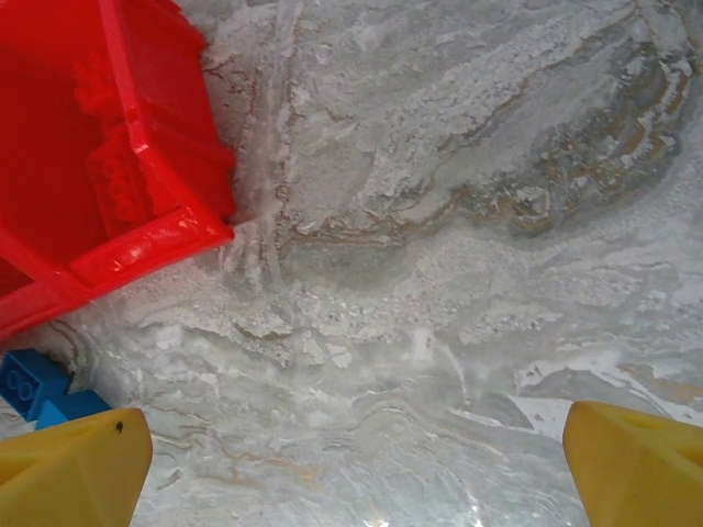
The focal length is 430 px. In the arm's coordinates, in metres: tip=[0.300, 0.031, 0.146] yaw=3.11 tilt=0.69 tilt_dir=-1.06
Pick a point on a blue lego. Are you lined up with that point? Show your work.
Blue lego: pixel (30, 379)
Spot straight below the gripper: (459, 365)
Error right in the picture ≈ -0.301 m
Error up in the picture ≈ -0.015 m
Picture right, in the arm's axes = (cos(yaw), sin(yaw)) = (cos(3.11), sin(3.11)) = (-1.000, 0.032)
Picture up, in the arm's axes = (-sin(yaw), cos(yaw)) = (-0.032, -1.000)
Move = error right × picture right + error up × picture up = -0.301 × (-1.000, 0.032) + (-0.015) × (-0.032, -1.000) = (0.301, 0.005) m
Target = tip + move = (0.300, 0.031) + (0.301, 0.005) = (0.601, 0.036) m
Length of the move = √(0.301² + 0.005²) = 0.301 m
Lined up (within 0.02 m)? 0.301 ≥ 0.02, so no
